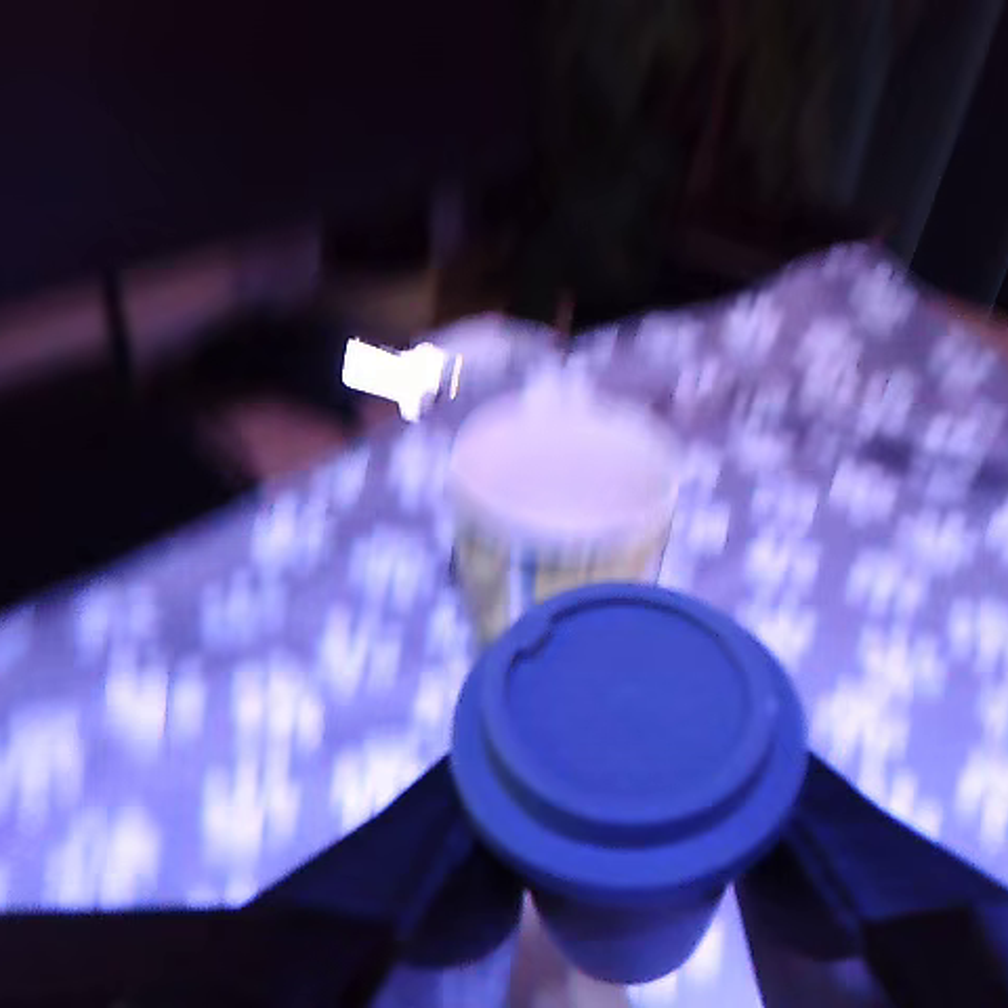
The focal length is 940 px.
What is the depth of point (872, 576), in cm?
41.3
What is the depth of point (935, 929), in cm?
5.9
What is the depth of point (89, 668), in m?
0.33
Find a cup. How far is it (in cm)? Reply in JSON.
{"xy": [631, 729], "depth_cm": 9.4}
